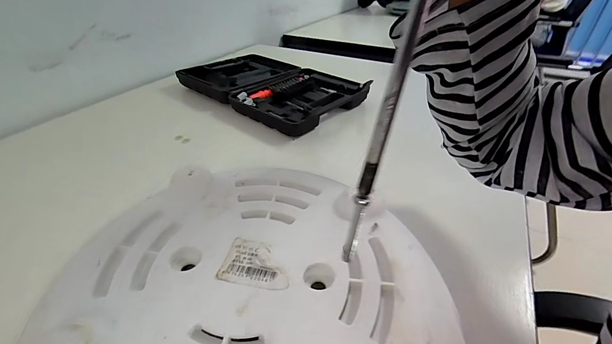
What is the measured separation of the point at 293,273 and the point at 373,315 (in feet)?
0.127

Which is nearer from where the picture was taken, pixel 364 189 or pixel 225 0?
pixel 364 189

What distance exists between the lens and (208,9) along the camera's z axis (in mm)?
1061

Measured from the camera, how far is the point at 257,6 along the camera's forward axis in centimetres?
101.2

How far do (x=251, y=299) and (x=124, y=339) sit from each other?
47 mm

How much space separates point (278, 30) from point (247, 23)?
0.119 m

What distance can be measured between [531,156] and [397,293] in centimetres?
18.3

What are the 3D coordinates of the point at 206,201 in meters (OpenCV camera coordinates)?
(-0.058, 0.017, 0.181)

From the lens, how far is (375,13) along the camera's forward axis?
1497 mm

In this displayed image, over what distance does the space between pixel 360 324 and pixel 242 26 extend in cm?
121.4

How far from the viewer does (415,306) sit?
13.3 cm

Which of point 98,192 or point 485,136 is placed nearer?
point 485,136

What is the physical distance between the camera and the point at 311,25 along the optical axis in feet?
4.081

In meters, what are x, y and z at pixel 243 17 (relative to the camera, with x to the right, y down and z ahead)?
(-0.219, -0.544, 1.097)

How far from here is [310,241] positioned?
0.524 ft

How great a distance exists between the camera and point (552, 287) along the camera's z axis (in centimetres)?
39.9

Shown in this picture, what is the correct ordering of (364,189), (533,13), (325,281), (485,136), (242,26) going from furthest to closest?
(242,26), (485,136), (533,13), (325,281), (364,189)

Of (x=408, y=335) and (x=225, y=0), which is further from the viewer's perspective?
(x=225, y=0)

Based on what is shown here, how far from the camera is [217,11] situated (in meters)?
1.072

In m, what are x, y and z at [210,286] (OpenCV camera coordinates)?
(-0.042, 0.050, 0.137)

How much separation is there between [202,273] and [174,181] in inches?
2.61

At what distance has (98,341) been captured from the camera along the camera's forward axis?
0.109m

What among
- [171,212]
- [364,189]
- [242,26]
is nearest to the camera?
[364,189]
